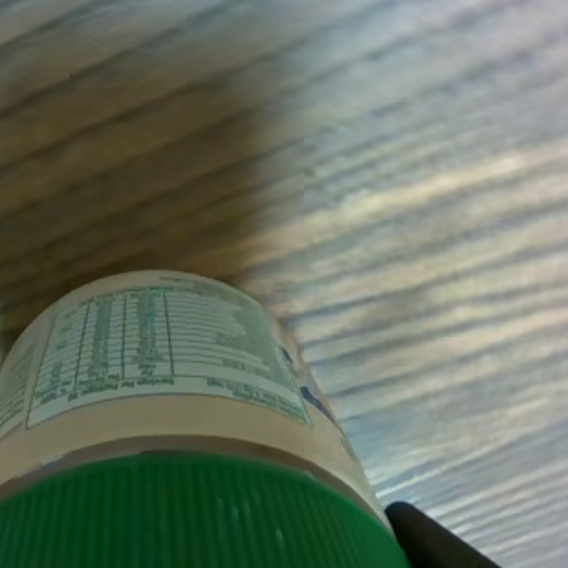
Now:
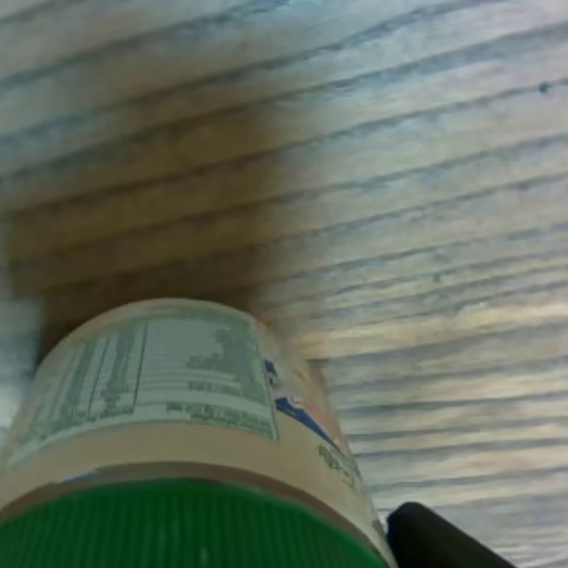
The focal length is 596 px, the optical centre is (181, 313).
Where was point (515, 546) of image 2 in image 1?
[455, 439]
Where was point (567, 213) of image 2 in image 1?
[429, 78]
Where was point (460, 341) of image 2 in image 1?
[350, 236]
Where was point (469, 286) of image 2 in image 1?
[345, 175]
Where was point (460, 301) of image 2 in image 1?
[340, 192]
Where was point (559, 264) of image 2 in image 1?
[434, 135]
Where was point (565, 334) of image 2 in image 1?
[456, 209]
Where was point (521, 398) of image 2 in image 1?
[426, 285]
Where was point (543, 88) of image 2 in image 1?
out of view
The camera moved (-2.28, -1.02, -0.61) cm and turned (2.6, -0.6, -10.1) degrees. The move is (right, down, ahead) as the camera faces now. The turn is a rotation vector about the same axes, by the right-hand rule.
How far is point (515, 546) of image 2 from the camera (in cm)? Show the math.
Match in image 1: (455, 439)
Lens distortion: small
Corrected for the turn = (455, 439) rotated by (-2.6, 0.6, 10.1) degrees = (437, 516)
Disparity in x = 437 - 515 = -78 px
Pixels from centre = 437 - 181 = 256 px
Depth = (focal length · move right - pixels from centre · move ahead) / disparity = (596 · (-2.28) - 256 · (-0.61)) / (-78) = (-1358.88 - (-156.16)) / (-78) = -1202.72 / (-78) = 15.4 cm
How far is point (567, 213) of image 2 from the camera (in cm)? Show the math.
Match in image 1: (429, 78)
Lens distortion: small
Corrected for the turn = (429, 78) rotated by (-2.6, 0.6, 10.1) degrees = (467, 154)
Disparity in x = 467 - 567 = -100 px
Pixels from centre = 467 - 181 = 286 px
Depth = (focal length · move right - pixels from centre · move ahead) / disparity = (596 · (-2.28) - 286 · (-0.61)) / (-100) = (-1358.88 - (-174.46)) / (-100) = -1184.42 / (-100) = 11.8 cm
